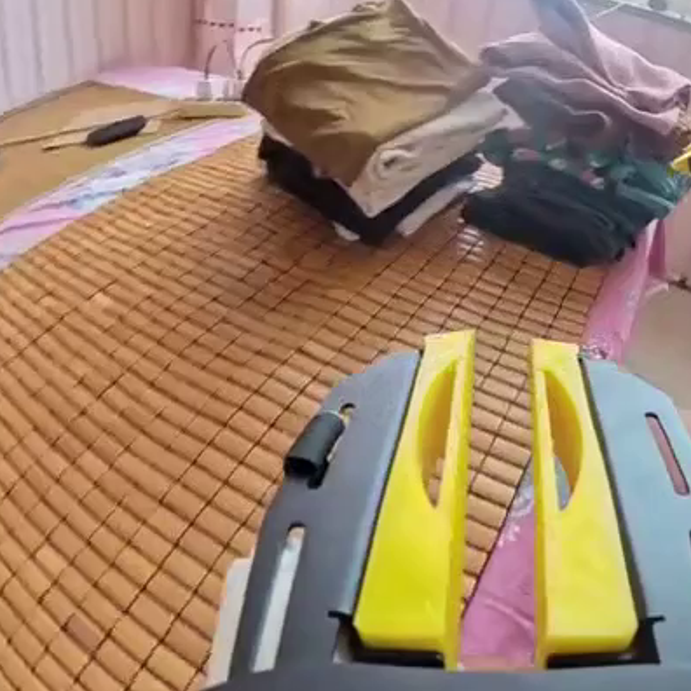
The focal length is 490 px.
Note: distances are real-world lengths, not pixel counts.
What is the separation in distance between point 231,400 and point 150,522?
0.161 meters

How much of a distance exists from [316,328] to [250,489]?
234mm

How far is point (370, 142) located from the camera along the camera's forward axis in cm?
61.9

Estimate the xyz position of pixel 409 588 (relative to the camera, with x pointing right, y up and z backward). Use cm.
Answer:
(0.7, -3.6, -6.7)

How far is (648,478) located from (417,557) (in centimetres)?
4.2

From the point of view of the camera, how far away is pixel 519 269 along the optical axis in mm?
713

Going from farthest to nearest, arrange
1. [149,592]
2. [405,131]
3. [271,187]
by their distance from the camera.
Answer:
[271,187]
[405,131]
[149,592]

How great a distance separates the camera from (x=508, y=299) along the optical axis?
0.662 metres

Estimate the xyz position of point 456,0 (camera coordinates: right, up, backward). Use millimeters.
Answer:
(308, 1231, -1473)

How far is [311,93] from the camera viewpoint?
666mm

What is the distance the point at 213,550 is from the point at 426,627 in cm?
41.5

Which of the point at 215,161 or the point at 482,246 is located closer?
the point at 482,246

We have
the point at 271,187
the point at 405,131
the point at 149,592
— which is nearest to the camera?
the point at 149,592

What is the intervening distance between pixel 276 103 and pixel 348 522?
710mm

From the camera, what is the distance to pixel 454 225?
813 millimetres

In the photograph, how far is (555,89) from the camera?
635 mm

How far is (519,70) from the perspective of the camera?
66.8 centimetres

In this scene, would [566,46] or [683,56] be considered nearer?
[566,46]

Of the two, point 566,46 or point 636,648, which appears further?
point 566,46

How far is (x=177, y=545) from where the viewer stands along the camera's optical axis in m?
0.434

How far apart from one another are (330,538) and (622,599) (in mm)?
46

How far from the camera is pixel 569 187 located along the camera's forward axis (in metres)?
0.714

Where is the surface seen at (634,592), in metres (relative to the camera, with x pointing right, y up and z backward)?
(0.039, -0.037, -0.057)
